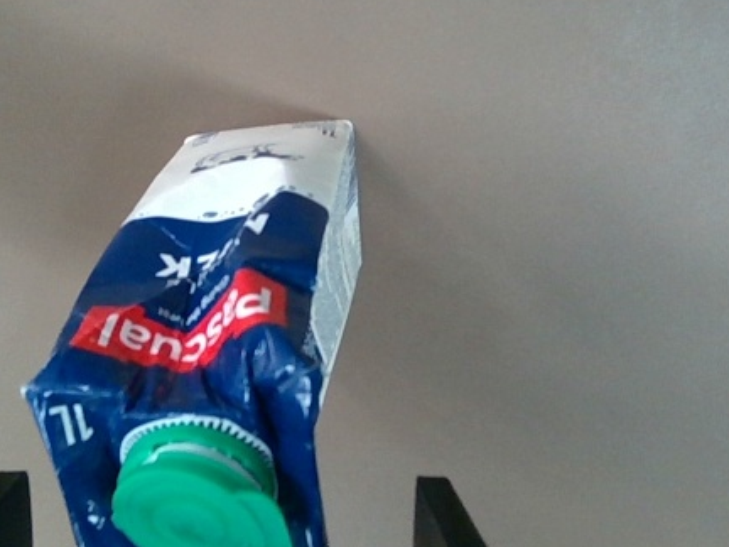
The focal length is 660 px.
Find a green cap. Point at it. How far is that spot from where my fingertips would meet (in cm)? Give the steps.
Where the fingertips would meet: at (229, 492), depth ≈ 16.4 cm
Green cap: at (194, 503), depth ≈ 11.7 cm
Forward = object depth - fingertip depth = 11.7 - 16.4 = -4.7 cm
Right of the fingertips ≈ -0.3 cm
Down from the fingertips ≈ -1.5 cm
Total distance = sqrt(forward^2 + right^2 + down^2) = sqrt((-4.7)^2 + (-0.3)^2 + (-1.5)^2) = 4.9 cm
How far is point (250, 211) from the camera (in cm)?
18.3
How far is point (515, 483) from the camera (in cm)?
35.3
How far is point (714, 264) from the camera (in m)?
0.289
